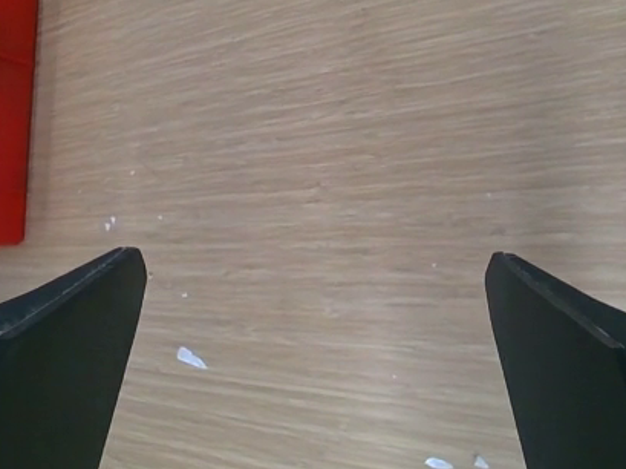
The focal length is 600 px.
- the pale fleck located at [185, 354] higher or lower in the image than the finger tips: lower
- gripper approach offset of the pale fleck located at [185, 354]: 13.9cm
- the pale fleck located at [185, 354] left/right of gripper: left
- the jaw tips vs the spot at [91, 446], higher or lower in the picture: higher
